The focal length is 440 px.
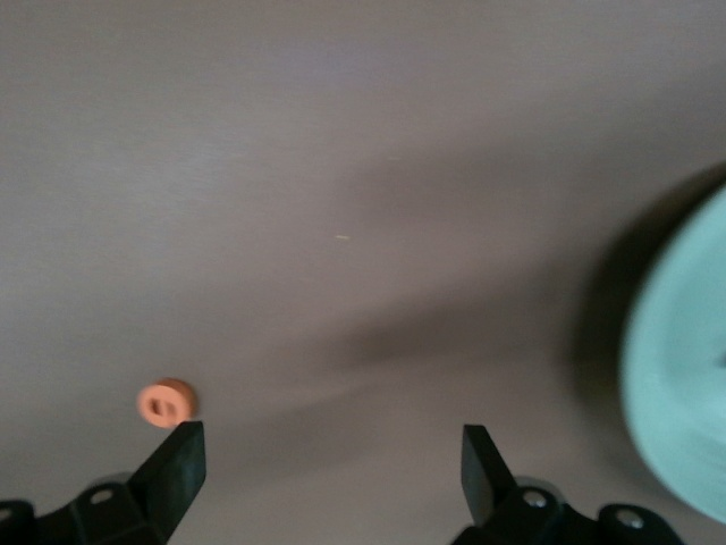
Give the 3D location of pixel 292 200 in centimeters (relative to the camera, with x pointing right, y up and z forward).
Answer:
(-3.5, 3.5, 20.8)

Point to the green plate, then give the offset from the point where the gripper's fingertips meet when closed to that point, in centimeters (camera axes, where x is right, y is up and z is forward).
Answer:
(681,387), offset (16.6, 0.4, 5.0)

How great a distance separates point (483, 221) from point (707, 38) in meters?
0.117

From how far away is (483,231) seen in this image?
0.207 m

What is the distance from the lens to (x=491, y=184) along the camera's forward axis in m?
0.202

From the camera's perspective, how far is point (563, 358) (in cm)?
22.1

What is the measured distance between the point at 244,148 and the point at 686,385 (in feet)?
0.795

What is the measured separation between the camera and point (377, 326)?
222mm

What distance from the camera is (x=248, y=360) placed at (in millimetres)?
230

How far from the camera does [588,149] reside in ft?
0.642

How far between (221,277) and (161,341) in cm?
5.0

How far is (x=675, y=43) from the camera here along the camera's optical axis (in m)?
0.184

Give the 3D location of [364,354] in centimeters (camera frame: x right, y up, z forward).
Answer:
(-0.1, -4.1, 22.6)

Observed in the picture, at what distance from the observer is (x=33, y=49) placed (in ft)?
0.643

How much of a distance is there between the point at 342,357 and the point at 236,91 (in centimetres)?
13.6

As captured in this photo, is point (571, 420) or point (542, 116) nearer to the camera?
point (542, 116)

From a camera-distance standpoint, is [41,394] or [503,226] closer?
[503,226]

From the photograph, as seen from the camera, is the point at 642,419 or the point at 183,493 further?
the point at 642,419
